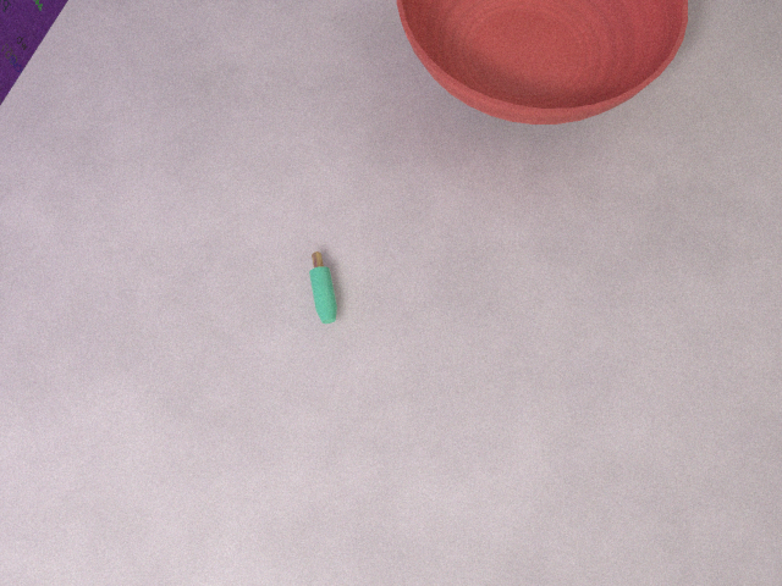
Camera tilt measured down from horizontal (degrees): 69
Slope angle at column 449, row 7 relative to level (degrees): 40
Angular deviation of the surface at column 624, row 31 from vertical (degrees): 46
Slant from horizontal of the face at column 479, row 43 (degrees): 0
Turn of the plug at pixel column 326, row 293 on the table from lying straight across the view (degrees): 78
